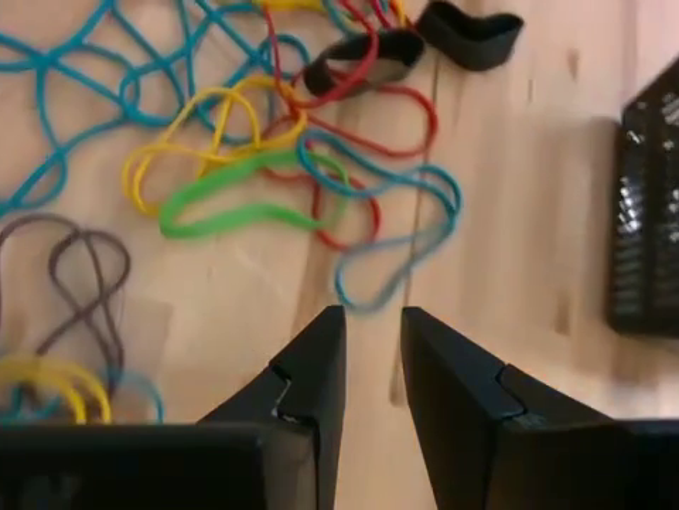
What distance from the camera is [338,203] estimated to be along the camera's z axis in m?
0.194

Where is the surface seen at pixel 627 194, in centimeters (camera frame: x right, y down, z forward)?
(14.5, -3.0, 23.2)

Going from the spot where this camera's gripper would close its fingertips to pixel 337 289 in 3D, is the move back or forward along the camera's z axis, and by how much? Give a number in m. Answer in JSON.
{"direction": "forward", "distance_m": 0.076}

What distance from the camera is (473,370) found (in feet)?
0.245

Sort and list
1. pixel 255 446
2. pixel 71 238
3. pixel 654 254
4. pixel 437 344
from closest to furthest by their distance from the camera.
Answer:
pixel 255 446, pixel 437 344, pixel 71 238, pixel 654 254

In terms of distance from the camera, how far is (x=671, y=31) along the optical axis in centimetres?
29.3

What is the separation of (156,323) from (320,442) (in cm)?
12.4

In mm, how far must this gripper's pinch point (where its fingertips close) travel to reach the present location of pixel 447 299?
98

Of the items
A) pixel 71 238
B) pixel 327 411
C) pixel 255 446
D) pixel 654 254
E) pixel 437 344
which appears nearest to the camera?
pixel 255 446

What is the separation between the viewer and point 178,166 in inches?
6.92

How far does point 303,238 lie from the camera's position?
0.186 m

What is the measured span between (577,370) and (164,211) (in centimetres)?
19.3

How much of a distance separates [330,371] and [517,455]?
0.029 metres

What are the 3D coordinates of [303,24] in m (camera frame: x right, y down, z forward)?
(-0.016, -0.103, 0.206)

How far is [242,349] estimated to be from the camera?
6.67 inches

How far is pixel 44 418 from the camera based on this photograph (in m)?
0.142

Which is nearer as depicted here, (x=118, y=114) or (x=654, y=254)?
(x=118, y=114)

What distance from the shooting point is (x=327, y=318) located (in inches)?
3.83

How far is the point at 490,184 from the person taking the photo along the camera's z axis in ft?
0.725

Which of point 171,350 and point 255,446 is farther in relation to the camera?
point 171,350

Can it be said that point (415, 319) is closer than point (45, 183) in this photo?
Yes

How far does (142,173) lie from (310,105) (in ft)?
0.224

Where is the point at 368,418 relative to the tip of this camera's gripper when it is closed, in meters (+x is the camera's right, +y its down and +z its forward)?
(0.001, 0.045, 0.069)

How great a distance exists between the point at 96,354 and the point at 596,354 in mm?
214

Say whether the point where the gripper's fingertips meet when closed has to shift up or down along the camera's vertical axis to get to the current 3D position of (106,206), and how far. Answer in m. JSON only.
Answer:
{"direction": "up", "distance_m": 0.035}

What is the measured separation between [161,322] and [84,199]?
5.2cm

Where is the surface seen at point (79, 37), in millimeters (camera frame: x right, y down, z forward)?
(-99, -82, 173)
